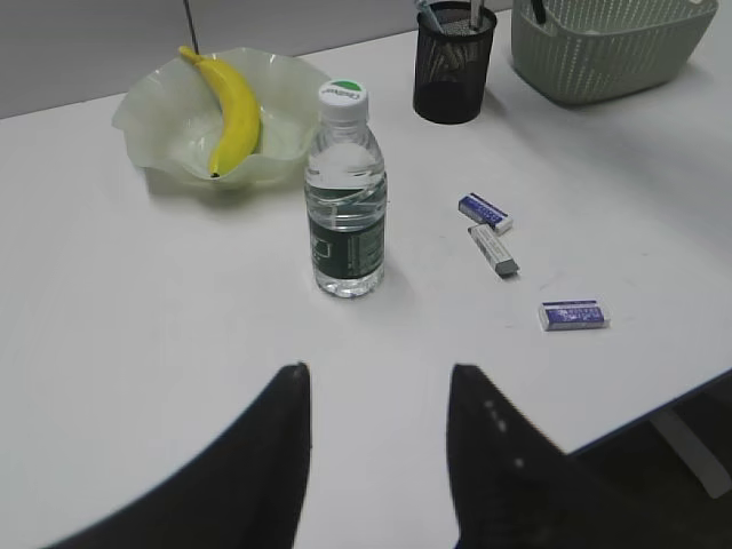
[INFO] pixel <17, 308> z distance from camera: 44.2cm
[INFO] Euclidean distance pixel <381, 335> to pixel <351, 367>: 3.6cm
[INFO] depth reading for pixel <64, 256>: 48.0cm
[INFO] pixel <341, 531> camera depth: 33.2cm
[INFO] real distance pixel <471, 56> to pixel <341, 531>: 44.9cm
[INFO] lens-to-pixel <381, 335> distance: 42.8cm
[INFO] pixel <471, 56> vs pixel <351, 367> farther: Pixel <471, 56>
[INFO] straight-line distance pixel <17, 308> to pixel <64, 256>: 5.7cm
